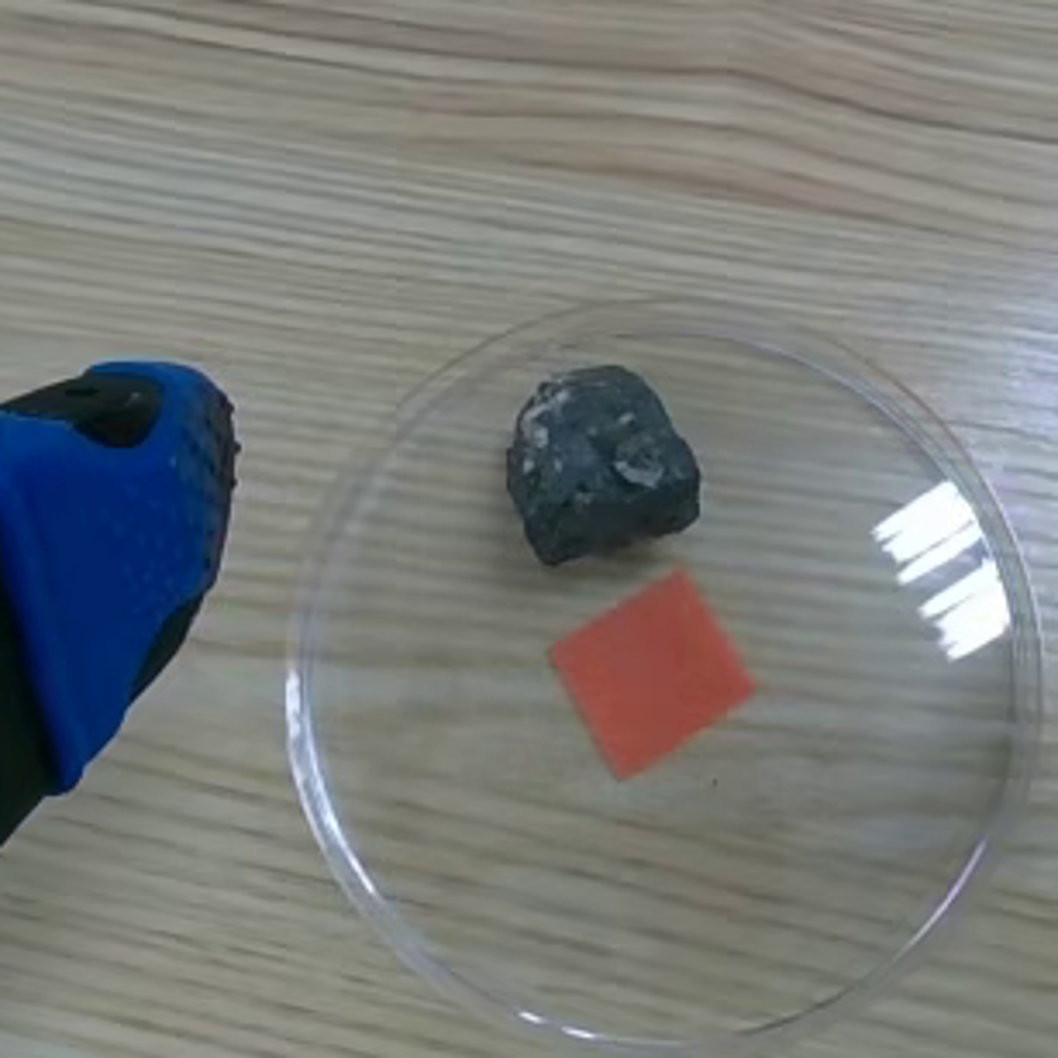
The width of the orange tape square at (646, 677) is 2.1cm.
